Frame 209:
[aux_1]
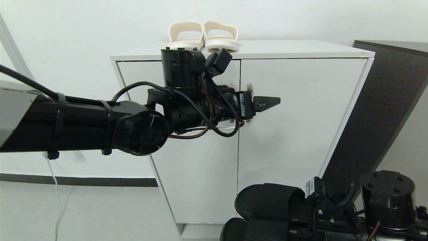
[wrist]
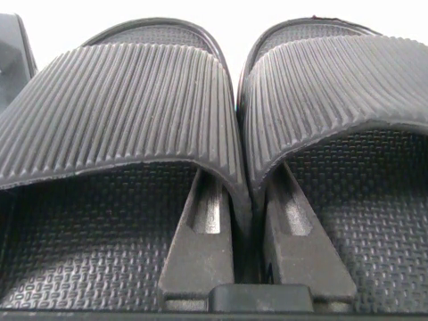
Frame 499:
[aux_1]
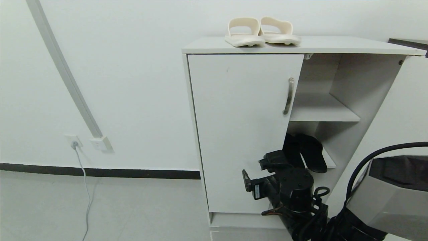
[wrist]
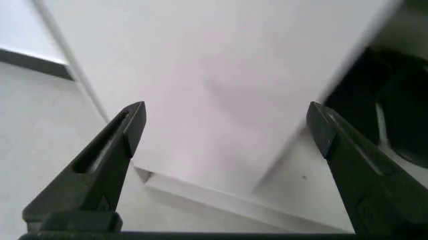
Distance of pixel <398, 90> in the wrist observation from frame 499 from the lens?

0.334m

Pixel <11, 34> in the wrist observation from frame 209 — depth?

0.414m

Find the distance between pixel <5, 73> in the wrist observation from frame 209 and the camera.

0.395m

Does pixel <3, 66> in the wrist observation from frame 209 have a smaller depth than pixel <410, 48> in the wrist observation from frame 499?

nope

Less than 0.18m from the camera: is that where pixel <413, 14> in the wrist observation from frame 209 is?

nope

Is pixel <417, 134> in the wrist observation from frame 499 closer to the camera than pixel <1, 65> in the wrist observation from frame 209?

yep

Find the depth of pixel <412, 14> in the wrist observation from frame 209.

0.382m

